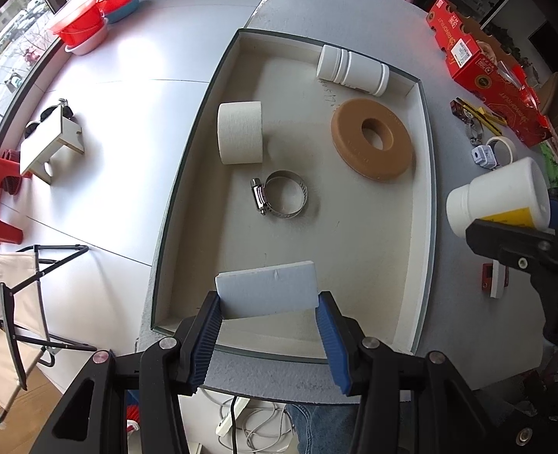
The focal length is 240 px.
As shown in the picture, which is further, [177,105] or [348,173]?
[177,105]

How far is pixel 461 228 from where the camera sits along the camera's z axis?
0.323 feet

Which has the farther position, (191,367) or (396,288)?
(396,288)

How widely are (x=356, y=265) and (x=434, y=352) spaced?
0.399 feet

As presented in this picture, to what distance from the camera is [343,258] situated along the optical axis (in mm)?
182

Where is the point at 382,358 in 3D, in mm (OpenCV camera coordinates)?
(35, 43, 64)

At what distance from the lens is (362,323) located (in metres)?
0.18

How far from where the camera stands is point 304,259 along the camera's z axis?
178mm

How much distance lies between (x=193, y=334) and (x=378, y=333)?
0.17 meters

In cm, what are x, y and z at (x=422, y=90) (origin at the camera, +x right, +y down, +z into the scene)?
(15.3, -14.5, 18.6)

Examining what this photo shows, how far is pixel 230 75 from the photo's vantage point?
0.19 meters

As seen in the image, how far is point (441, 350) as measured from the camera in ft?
0.60

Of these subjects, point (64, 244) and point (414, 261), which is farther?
point (64, 244)

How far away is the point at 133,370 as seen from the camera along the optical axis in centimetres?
5.8

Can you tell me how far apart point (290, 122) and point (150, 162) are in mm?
679

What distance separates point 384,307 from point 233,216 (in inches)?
5.78

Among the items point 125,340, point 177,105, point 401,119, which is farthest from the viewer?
point 177,105

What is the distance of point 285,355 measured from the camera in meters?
0.14

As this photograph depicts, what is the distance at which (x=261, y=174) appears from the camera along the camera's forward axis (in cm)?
18.3

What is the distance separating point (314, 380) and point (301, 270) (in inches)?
4.92

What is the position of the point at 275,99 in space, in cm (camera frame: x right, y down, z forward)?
(-0.2, -11.7, 19.5)

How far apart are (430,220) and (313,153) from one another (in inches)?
4.47

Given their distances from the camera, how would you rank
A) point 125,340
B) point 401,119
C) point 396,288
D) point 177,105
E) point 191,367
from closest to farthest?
1. point 191,367
2. point 396,288
3. point 401,119
4. point 125,340
5. point 177,105
